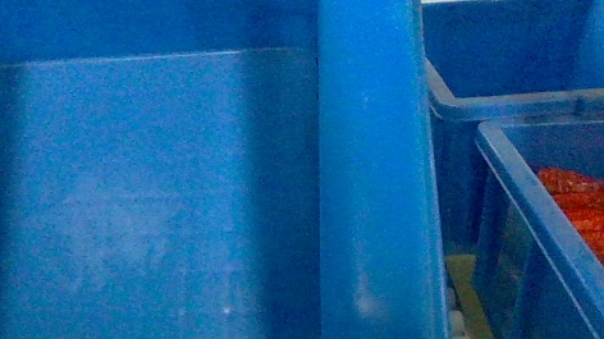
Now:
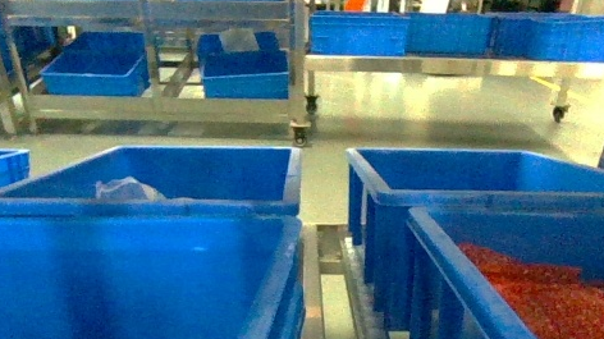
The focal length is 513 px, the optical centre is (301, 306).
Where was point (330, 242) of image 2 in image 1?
hidden
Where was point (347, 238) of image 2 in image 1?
hidden
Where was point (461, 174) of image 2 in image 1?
[517, 29]
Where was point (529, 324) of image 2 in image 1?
out of view
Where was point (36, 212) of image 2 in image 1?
hidden
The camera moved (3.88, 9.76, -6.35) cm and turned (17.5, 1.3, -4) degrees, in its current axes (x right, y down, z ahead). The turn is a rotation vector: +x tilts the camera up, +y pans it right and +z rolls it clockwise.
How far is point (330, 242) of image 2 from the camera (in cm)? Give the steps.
In image 1: hidden, so can't triangulate
Depth by eye ≈ 99.2 cm
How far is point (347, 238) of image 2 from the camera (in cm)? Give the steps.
In image 1: hidden, so can't triangulate
Depth by eye ≈ 97.9 cm
